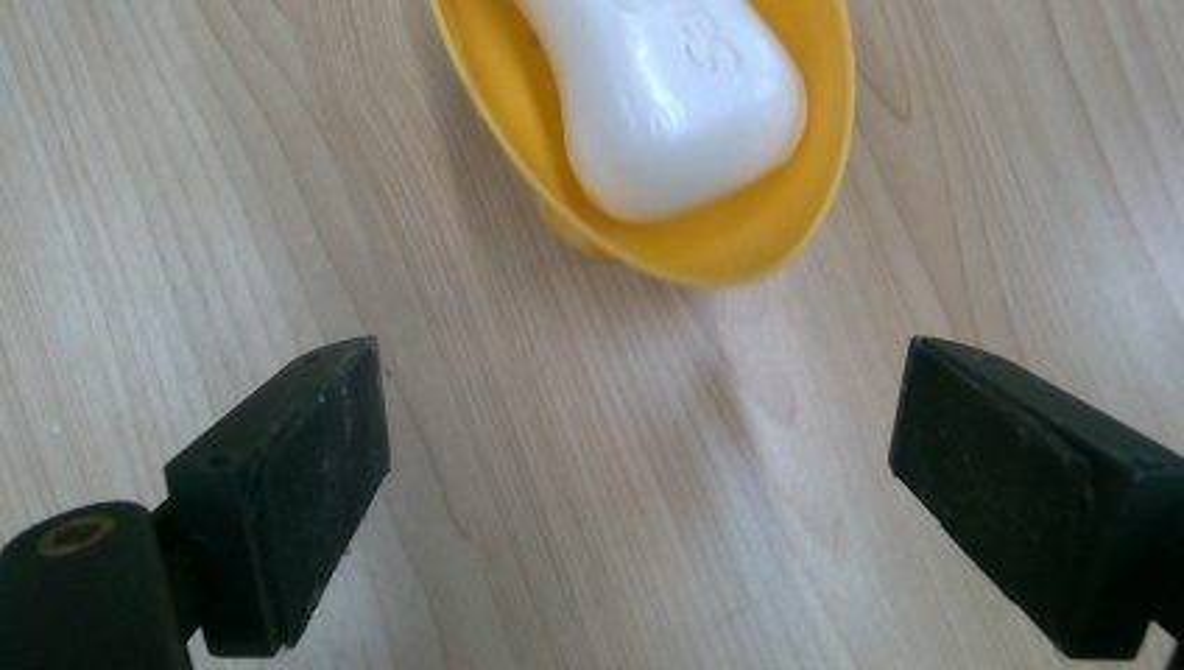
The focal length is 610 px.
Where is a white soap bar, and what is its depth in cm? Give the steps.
Location: (677, 71)
Opposite edges: (565, 118), (780, 46)
Apparent size = √((780 - 565)² + (118 - 46)²) = 227 px
Real size ≈ 4.3 cm
Depth = focal length · real size / apparent size = 610 · 4.3 / 227 = 11.6 cm
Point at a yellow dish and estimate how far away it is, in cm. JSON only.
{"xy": [721, 244], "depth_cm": 12.0}
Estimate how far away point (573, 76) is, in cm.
11.9
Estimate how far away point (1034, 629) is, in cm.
16.4
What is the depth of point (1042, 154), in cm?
17.1
